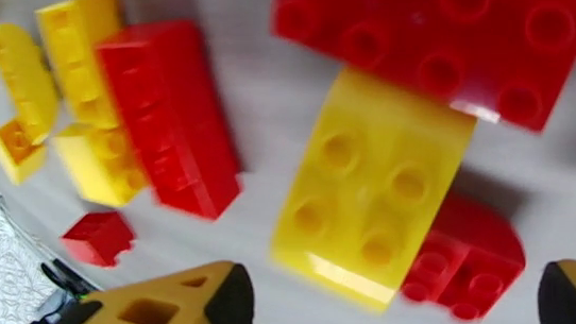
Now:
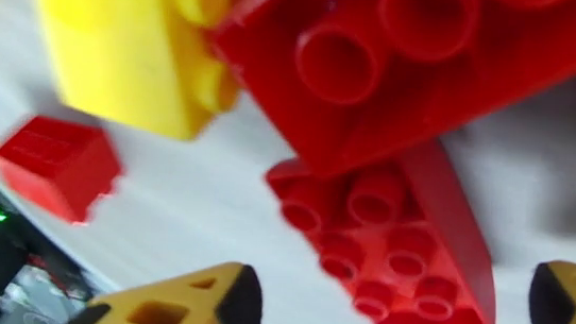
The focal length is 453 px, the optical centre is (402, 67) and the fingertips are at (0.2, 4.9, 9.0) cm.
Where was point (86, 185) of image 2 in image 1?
[110, 244]
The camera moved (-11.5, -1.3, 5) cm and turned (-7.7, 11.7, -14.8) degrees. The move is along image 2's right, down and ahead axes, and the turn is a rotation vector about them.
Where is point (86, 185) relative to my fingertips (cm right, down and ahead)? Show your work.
Match in image 1: (110, 244)
Lens distortion: too large to triangulate
Depth ≈ 11.5 cm
Right of the camera ≈ -10.4 cm
Down from the camera ≈ 3.9 cm
Offset = (right, down, depth) - fingertips = (-10.4, 3.9, 11.5) - (0.2, 4.9, 9.0) = (-10.6, -1.0, 2.5) cm
Between the fingers? no
